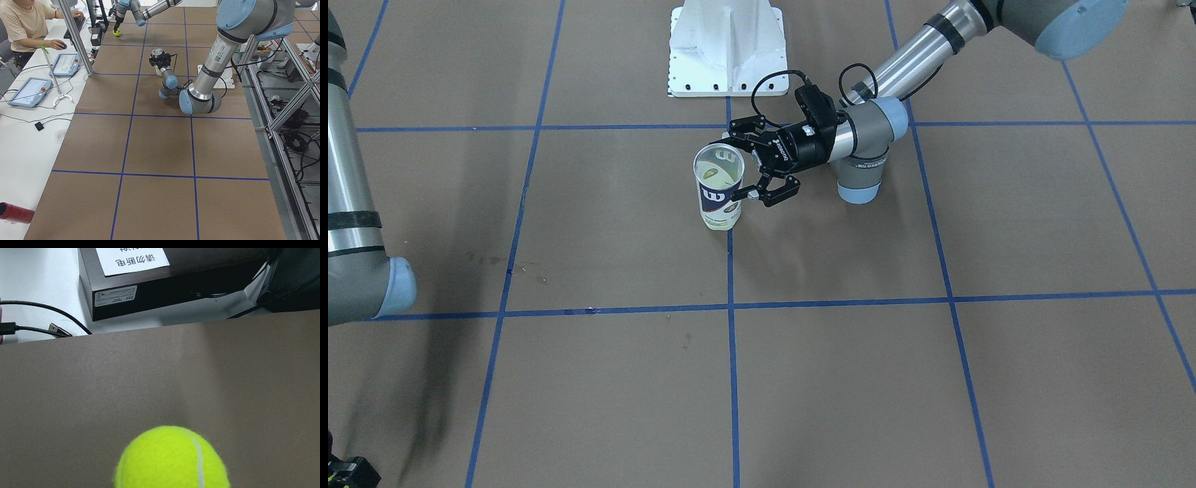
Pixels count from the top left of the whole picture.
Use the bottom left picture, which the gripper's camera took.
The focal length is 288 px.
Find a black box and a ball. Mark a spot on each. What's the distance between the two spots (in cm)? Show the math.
Black box: at (172, 270), depth ≈ 34.4 cm
Ball: at (172, 458), depth ≈ 16.4 cm
Gap in the image plane ≈ 15.2 cm
Depth gap = 34.4 - 16.4 = 18.0 cm
Distance = sqrt(gap in the image plane^2 + depth gap^2) = sqrt(15.2^2 + 18.0^2) = 23.6 cm
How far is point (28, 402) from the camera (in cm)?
22.5
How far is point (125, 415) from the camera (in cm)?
22.8
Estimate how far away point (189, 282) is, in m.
0.362
